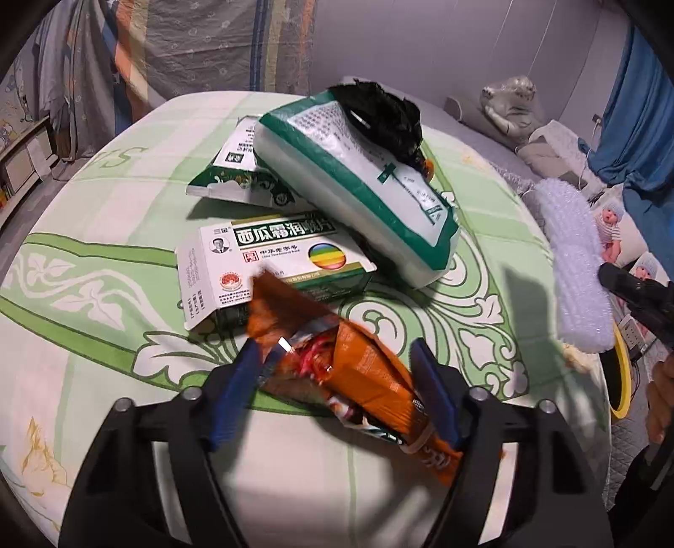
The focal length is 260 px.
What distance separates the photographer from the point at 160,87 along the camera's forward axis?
872mm

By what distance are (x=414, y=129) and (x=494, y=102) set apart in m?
1.869

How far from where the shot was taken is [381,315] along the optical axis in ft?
0.546

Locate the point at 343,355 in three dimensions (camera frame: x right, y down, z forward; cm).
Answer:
(0.3, 3.2, 9.9)

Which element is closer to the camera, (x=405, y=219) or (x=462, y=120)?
(x=405, y=219)

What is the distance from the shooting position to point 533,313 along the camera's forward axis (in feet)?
0.652

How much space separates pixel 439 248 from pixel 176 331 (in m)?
0.169

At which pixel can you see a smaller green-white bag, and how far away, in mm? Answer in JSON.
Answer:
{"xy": [240, 168], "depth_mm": 183}

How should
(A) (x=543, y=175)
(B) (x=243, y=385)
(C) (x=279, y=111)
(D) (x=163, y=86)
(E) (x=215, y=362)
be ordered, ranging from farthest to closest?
(A) (x=543, y=175) → (D) (x=163, y=86) → (C) (x=279, y=111) → (E) (x=215, y=362) → (B) (x=243, y=385)

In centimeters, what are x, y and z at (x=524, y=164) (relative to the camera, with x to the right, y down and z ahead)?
(127.5, -74.3, 130.2)

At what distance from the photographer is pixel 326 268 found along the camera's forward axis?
15.0 centimetres

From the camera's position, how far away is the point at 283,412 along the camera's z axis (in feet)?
0.374

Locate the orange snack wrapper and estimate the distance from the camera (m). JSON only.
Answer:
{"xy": [358, 371], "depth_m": 0.097}

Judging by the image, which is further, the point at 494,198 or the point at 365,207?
the point at 494,198

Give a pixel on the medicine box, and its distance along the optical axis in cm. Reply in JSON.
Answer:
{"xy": [269, 261], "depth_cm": 14.3}

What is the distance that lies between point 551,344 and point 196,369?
28.6 cm

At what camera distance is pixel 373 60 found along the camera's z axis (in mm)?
1311

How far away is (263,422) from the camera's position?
0.108m

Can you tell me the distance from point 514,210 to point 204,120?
48.1 centimetres

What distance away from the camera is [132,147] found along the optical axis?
0.228m
